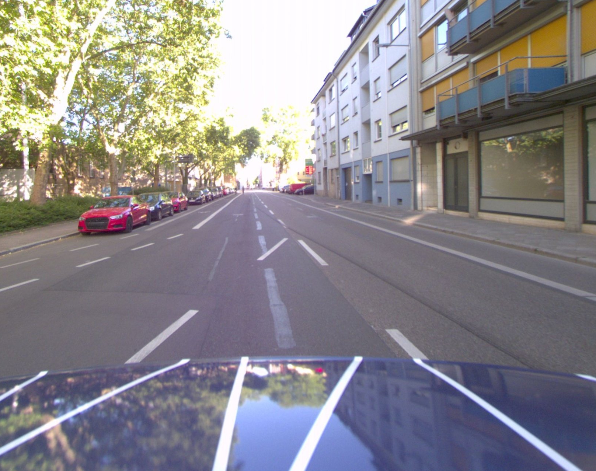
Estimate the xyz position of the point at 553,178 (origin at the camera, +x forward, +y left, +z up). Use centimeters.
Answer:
(1428, -946, 232)

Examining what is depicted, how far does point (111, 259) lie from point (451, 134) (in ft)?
46.4

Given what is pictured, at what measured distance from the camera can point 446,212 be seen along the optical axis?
16.3 m

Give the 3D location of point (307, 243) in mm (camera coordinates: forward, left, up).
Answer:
(9854, -163, -181)

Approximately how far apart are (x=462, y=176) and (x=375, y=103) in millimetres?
10533

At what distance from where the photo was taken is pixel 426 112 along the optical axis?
56.3 feet

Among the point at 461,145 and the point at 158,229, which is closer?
the point at 158,229

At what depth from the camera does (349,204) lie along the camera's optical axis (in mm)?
25967

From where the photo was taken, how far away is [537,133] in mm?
11163

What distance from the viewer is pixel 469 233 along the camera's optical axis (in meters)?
11.6

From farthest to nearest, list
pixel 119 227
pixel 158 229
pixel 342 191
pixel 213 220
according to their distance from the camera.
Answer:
pixel 342 191 > pixel 213 220 > pixel 158 229 > pixel 119 227

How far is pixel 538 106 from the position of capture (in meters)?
9.86

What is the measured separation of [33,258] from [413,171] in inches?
659

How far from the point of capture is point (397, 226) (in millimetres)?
14510

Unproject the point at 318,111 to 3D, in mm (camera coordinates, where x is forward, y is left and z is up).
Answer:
(42093, -2376, 16003)

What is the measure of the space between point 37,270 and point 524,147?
54.0ft

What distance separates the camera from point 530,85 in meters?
9.66

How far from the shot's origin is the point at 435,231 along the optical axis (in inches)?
496

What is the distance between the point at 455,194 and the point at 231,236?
9950 millimetres

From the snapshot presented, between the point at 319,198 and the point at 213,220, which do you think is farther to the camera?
the point at 319,198

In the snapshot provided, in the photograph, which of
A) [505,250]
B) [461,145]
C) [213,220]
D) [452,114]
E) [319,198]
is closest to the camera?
[505,250]

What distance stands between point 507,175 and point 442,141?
306 cm

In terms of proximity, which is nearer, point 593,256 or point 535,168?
point 593,256
